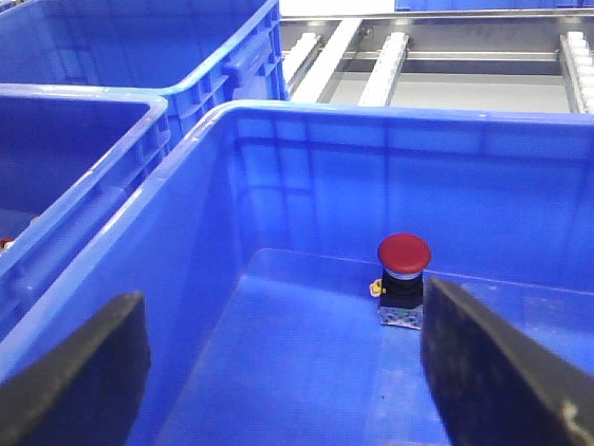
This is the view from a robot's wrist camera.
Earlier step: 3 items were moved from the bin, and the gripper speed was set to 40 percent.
tcp to the box at 383,115 along the approach axis, how far
A rough figure will do. 11 inches
How far sideways must you move the gripper to be aligned with the red button at 404,254? A rough figure will do. 4 inches to the right
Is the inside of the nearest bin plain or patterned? Plain blue
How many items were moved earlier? 3 items were moved from the bin earlier.
Right or left: which way to slide the gripper toward the box at 383,115? right
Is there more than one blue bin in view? Yes, there are other blue bins beside and behind the nearest one.
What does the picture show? A gripper's two dark, blurry fingers are over a blue bin holding a small black object with a round red top, with more blue bins and a metal frame behind.
